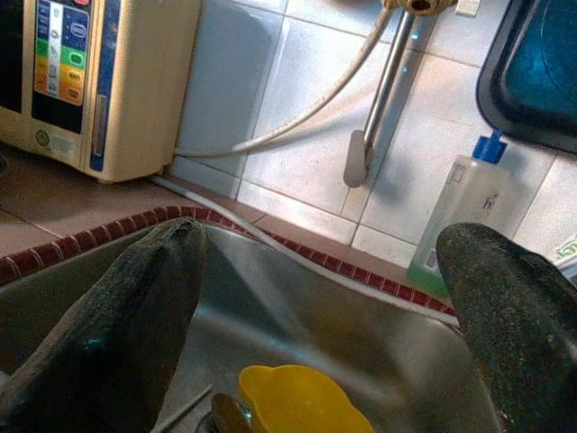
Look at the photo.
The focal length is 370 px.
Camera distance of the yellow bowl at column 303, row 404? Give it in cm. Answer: Maybe 38.6 cm.
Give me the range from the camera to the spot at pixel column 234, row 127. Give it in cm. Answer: I'd estimate 55.0 cm.
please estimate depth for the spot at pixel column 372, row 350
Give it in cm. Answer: Around 46.1 cm.
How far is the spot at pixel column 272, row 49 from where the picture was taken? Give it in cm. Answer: Its depth is about 51.3 cm.
